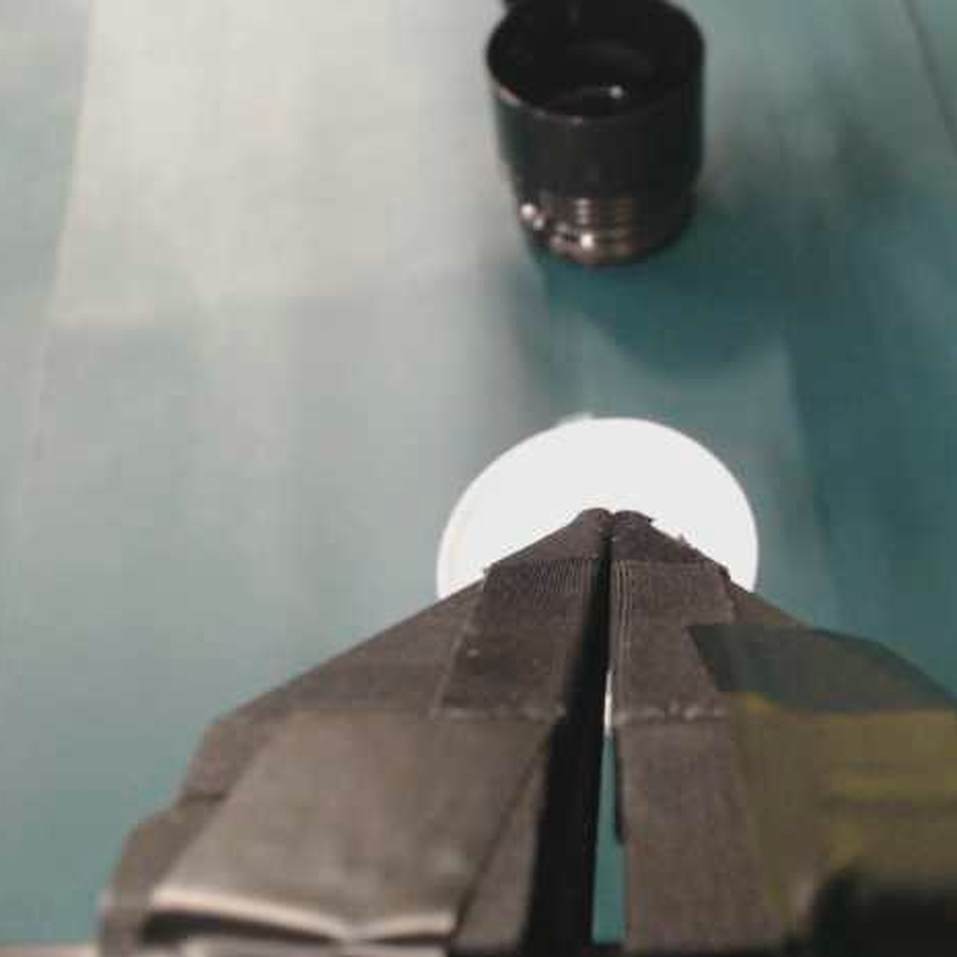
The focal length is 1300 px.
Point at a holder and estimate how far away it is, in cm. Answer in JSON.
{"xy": [597, 124], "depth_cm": 38.4}
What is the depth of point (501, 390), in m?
0.434
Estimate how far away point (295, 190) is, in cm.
49.1
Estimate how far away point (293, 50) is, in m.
0.536
